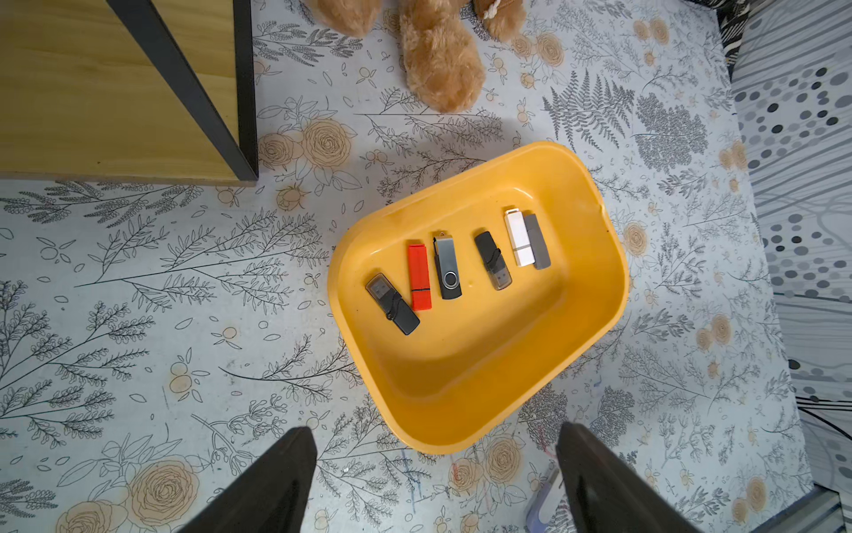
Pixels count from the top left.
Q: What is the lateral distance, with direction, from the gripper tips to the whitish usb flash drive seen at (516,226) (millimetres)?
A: Roughly 89 millimetres right.
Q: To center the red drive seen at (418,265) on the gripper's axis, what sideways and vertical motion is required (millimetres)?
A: The gripper should go 10 millimetres left and 33 millimetres down.
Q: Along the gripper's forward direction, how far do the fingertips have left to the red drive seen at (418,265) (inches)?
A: About 7.1 inches, forward only.
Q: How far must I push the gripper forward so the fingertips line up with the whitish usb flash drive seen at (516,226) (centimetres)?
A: 22.9 centimetres along the approach axis.
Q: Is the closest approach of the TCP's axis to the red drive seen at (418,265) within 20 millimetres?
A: no
